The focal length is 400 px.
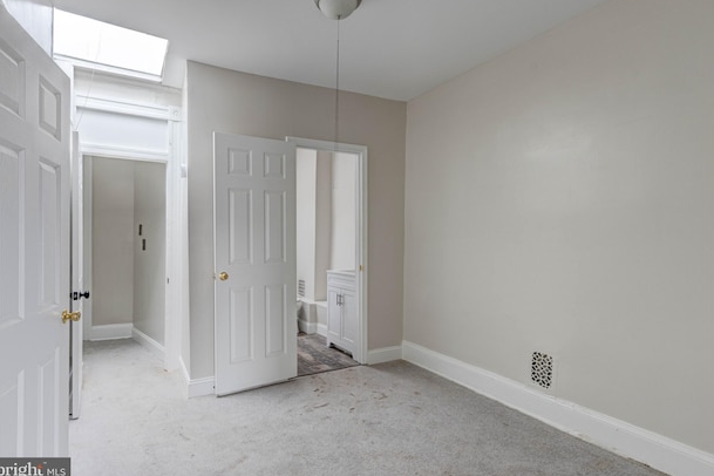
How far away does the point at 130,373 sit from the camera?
3731 mm

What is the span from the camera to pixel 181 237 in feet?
12.1

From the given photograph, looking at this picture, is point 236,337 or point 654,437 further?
point 236,337

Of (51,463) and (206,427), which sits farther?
(206,427)

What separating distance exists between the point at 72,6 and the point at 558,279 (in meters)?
3.57

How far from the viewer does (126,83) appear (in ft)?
11.6

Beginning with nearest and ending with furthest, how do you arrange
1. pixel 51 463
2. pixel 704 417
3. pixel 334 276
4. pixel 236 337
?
pixel 51 463 < pixel 704 417 < pixel 236 337 < pixel 334 276

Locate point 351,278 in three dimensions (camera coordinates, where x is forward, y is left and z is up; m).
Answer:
(4.24, 0.06, -0.43)

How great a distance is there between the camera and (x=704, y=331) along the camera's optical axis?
6.57 ft

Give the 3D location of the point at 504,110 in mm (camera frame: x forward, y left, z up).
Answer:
(3067, -1156, 995)

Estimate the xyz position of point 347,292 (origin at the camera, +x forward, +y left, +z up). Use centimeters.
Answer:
(429, 10, -59)

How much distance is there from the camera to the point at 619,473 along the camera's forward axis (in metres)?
2.13

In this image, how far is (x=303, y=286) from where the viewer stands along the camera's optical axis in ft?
18.5

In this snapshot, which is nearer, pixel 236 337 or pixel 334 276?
pixel 236 337

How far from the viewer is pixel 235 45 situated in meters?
2.93

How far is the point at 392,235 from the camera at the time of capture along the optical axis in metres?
4.15

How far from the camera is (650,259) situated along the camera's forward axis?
2.21 metres

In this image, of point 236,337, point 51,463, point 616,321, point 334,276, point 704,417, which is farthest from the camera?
point 334,276

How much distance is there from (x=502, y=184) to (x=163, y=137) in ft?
10.1

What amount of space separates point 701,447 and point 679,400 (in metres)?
0.22

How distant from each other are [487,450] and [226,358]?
2.03 m

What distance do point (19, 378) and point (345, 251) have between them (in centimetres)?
392

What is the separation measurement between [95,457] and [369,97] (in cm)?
355
